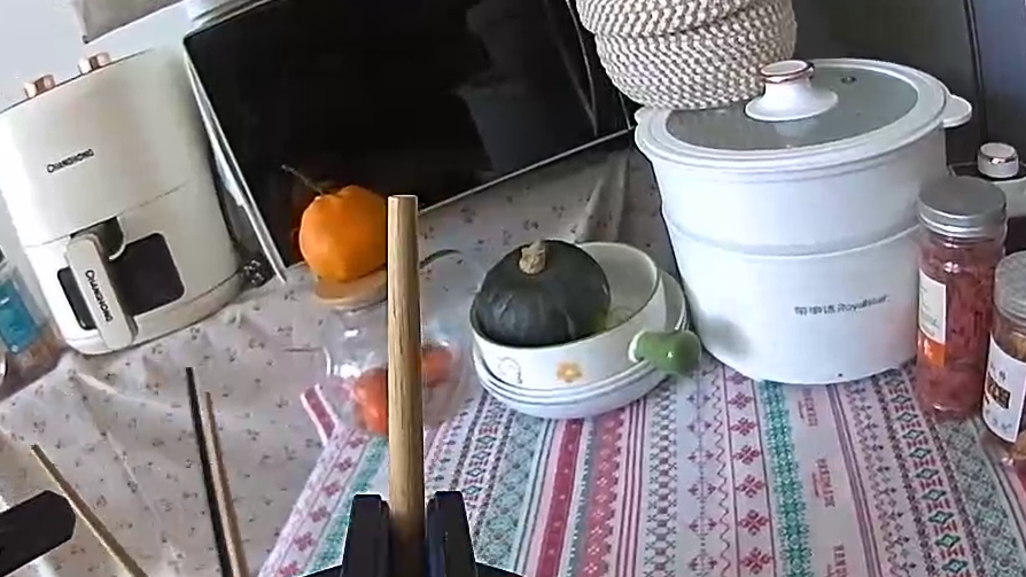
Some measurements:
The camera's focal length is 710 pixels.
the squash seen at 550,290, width It's about 3.8 in across.
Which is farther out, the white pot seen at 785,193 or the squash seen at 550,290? That would be the squash.
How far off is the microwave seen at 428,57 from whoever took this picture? About 23.8 in.
